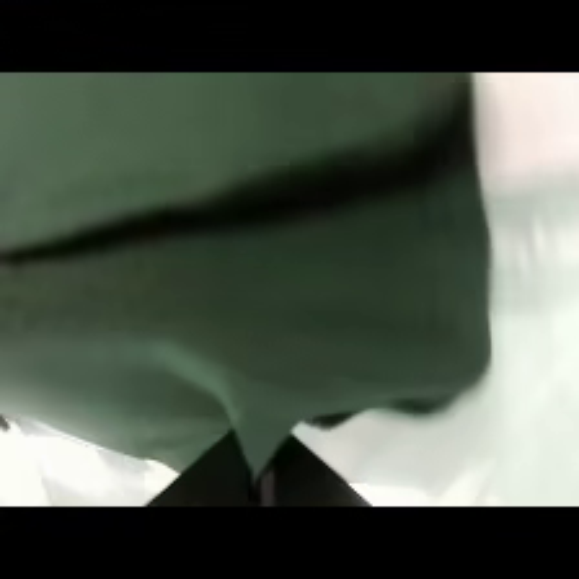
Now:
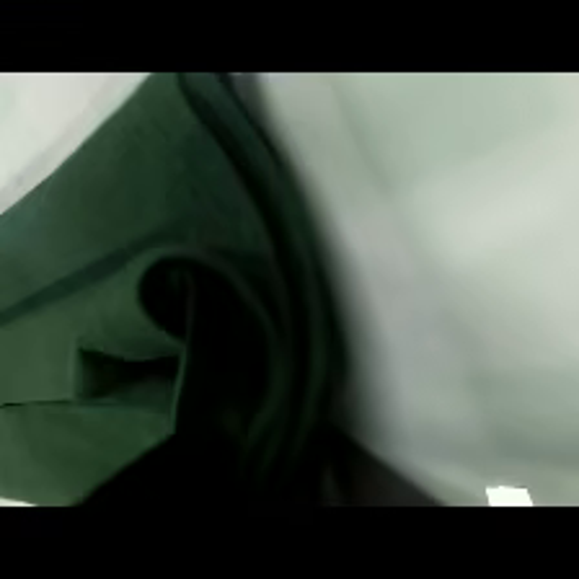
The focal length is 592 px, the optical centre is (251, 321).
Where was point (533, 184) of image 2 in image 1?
out of view
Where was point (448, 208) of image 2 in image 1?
out of view
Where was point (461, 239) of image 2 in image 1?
out of view
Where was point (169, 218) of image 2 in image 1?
out of view
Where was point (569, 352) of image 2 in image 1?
out of view
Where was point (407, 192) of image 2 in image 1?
out of view
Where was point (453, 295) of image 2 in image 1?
out of view
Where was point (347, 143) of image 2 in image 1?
out of view
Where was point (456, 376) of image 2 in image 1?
out of view
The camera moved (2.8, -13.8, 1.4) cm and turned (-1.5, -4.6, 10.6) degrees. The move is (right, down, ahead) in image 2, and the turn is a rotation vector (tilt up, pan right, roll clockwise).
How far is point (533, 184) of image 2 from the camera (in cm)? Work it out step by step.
Same point in image 1: out of view, so can't triangulate
Depth by eye ≈ 10.6 cm
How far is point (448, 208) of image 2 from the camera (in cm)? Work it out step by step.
Same point in image 1: out of view, so can't triangulate
Depth by eye ≈ 11.8 cm
